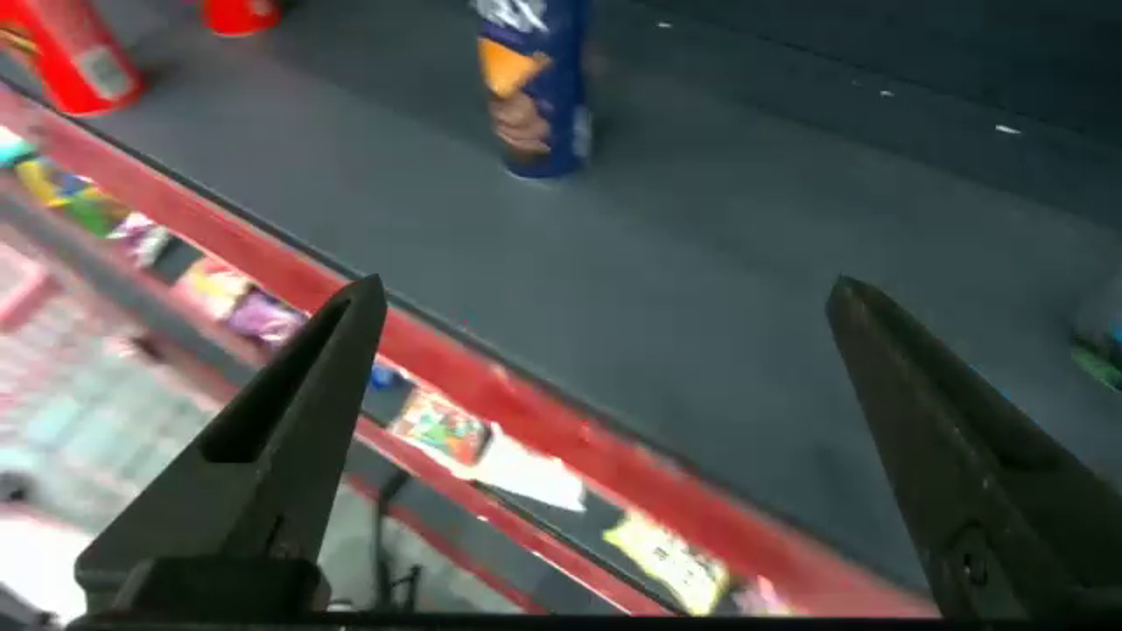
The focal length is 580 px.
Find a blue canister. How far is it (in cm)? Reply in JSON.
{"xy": [532, 37], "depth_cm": 31.4}
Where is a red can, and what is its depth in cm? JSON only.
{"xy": [56, 35], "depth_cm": 40.4}
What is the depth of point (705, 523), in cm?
28.7
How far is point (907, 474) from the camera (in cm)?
9.7
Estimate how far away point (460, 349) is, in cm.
33.1
